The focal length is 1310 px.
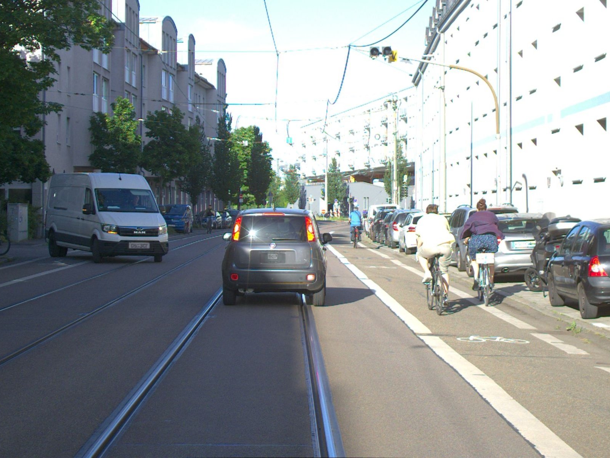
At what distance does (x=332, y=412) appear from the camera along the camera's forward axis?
33.3 feet

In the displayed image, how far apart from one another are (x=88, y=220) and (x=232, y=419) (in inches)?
1161

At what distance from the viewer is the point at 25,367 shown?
1244 cm

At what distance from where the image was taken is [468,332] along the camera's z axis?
17.1 m

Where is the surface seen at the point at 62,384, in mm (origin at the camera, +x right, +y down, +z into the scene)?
(-2072, 1315, 11135)

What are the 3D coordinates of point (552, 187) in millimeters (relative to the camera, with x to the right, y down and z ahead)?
(7600, -1278, 40237)

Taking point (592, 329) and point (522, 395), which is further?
point (592, 329)

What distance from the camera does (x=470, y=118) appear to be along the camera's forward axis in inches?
2405

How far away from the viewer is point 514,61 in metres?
47.5

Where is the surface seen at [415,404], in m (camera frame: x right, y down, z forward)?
(0.87, 1.38, 10.36)

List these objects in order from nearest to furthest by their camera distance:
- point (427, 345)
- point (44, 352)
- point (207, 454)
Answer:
1. point (207, 454)
2. point (44, 352)
3. point (427, 345)

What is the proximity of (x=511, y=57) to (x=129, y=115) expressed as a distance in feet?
92.0

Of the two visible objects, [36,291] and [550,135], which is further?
[550,135]

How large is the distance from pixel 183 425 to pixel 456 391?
307cm

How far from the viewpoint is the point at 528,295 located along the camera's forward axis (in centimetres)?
2333

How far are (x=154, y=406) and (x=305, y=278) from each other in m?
9.51

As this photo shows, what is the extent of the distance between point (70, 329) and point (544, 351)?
586cm

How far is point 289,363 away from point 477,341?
12.1ft

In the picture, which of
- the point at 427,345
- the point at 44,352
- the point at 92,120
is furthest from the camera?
the point at 92,120

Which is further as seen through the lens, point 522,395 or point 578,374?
point 578,374

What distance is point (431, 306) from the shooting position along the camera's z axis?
21387 mm

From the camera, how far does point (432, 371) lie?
12.6 meters

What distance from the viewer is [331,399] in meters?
10.5
